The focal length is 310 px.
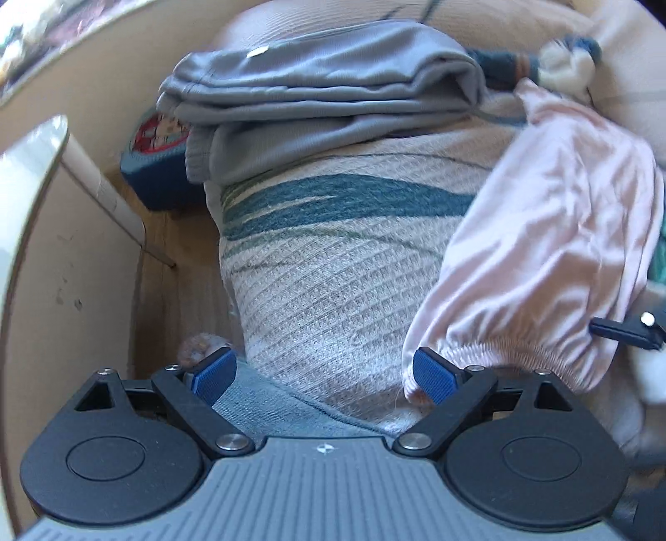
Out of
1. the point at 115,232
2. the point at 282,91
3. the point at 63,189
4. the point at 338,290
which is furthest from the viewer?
the point at 115,232

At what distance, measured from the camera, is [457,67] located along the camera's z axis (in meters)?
0.22

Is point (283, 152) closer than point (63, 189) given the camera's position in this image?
Yes

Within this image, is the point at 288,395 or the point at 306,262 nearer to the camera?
the point at 288,395

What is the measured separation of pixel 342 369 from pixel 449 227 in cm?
12.3

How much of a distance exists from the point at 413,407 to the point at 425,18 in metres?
0.48

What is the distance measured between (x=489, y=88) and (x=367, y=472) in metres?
0.42

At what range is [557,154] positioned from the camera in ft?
0.64

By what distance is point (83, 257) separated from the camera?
0.31 metres

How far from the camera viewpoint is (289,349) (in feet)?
0.68

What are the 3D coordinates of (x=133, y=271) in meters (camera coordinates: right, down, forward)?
(-0.305, -0.012, 0.433)

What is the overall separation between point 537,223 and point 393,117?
0.15 meters

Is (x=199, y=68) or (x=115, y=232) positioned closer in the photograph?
(x=199, y=68)

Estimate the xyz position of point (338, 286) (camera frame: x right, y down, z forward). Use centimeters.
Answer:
(0.9, 0.5, 20.5)

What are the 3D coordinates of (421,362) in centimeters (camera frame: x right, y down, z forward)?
(4.4, 3.8, 13.3)

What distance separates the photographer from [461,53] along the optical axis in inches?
8.44

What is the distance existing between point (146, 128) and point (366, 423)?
0.74 m

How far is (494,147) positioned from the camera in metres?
0.24

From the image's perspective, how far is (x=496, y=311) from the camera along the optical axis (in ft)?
0.48

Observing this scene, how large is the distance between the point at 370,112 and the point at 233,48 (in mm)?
308

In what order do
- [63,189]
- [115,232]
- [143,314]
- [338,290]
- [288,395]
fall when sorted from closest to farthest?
[288,395] < [338,290] < [63,189] < [115,232] < [143,314]

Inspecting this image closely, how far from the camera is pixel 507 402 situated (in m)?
0.08

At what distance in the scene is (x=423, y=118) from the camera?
9.75 inches
